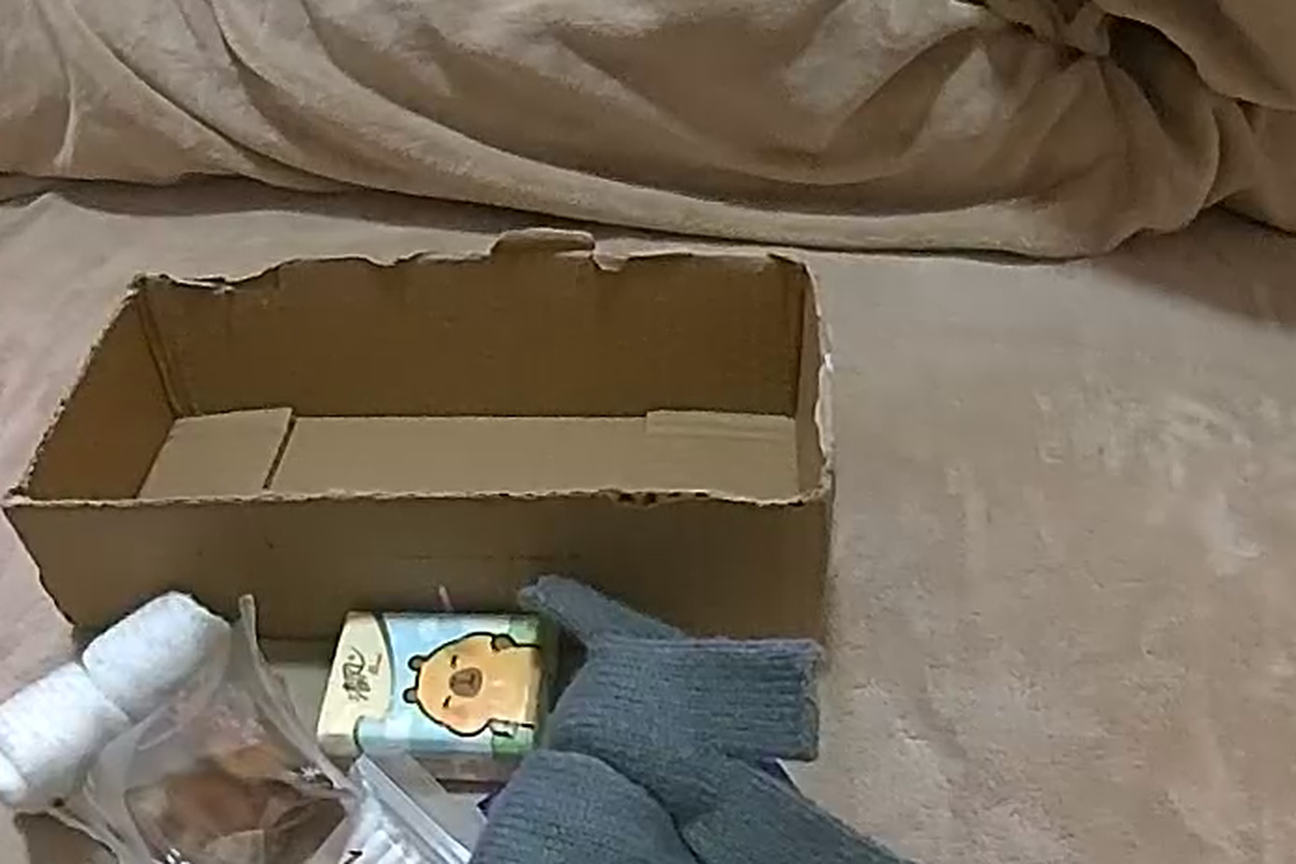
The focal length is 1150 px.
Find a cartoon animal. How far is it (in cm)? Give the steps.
Location: (483, 679)
Endpoints: (410, 683), (537, 683)
Size in pixels = 537 - 410 = 127 px
True size ≈ 3.7 cm
Depth = focal length * true size / size in pixels = 1150 * 3.7 / 127 = 33.5 cm
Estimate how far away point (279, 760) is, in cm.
29.9
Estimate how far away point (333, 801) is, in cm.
29.8
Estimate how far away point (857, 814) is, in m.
0.318
